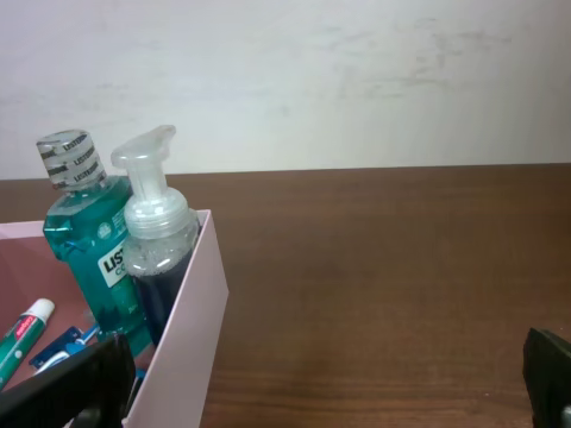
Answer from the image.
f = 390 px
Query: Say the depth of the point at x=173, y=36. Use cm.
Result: ~55.4 cm
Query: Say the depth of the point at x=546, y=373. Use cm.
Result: ~7.6 cm
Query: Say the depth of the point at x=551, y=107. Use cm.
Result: ~53.2 cm
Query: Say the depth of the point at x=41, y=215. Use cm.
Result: ~56.8 cm
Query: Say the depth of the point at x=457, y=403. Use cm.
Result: ~25.5 cm
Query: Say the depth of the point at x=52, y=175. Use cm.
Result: ~25.9 cm
